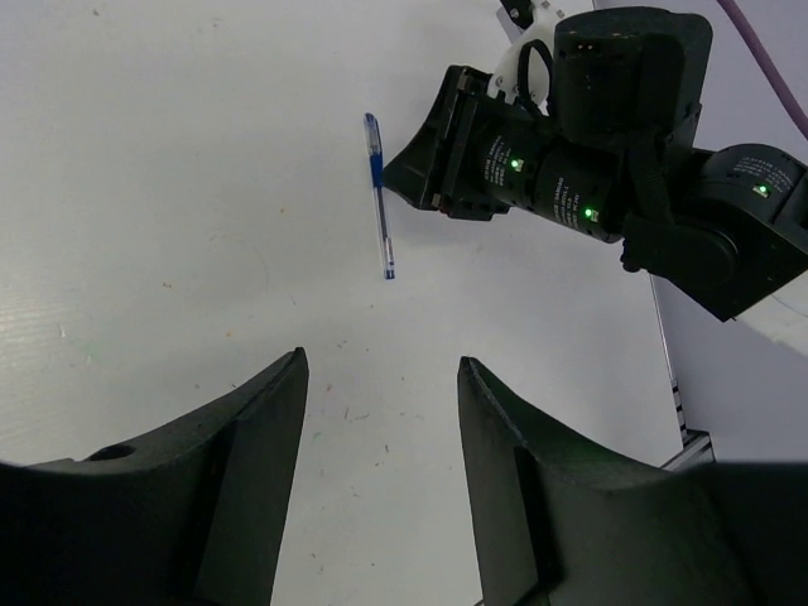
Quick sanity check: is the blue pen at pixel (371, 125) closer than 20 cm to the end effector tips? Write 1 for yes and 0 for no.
0
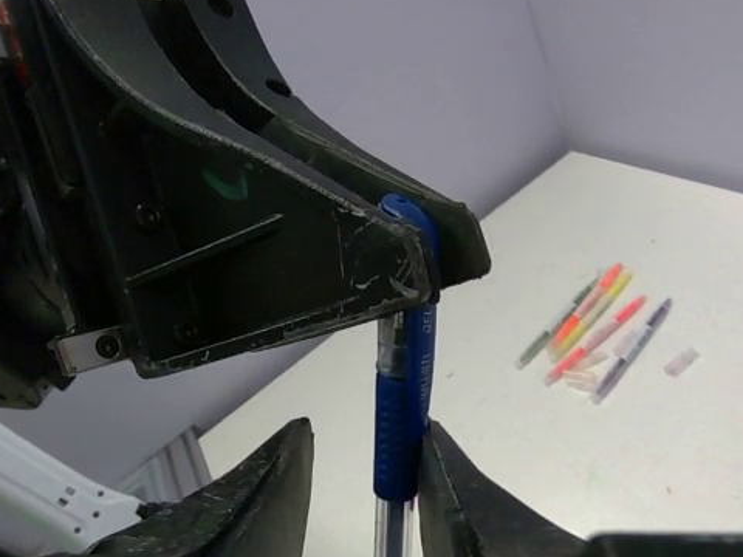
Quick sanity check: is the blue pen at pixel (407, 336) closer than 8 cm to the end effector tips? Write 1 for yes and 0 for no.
1
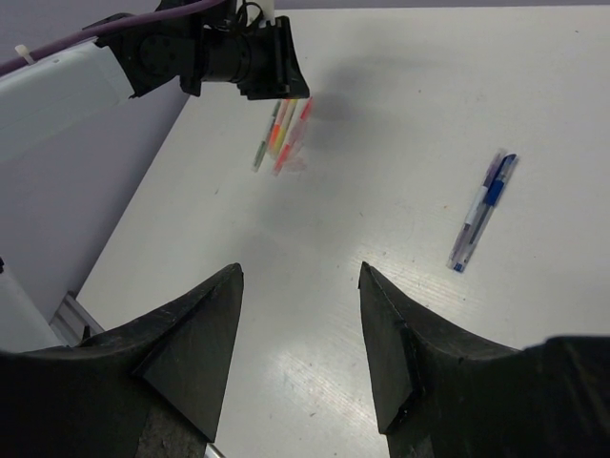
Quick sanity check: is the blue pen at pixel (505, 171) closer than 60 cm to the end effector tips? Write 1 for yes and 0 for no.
1
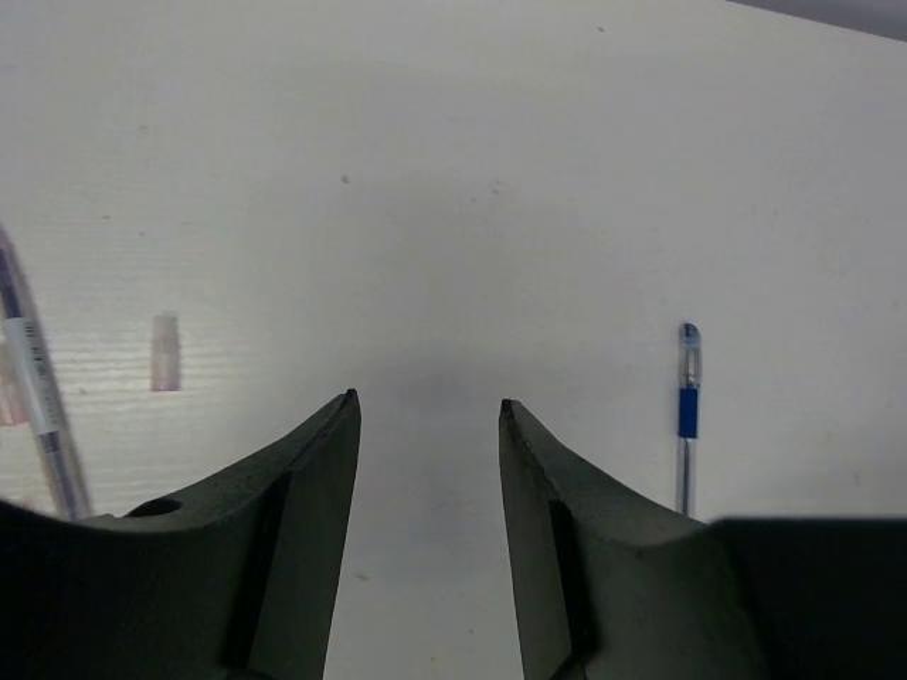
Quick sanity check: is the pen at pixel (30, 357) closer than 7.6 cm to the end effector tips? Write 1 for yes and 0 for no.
0
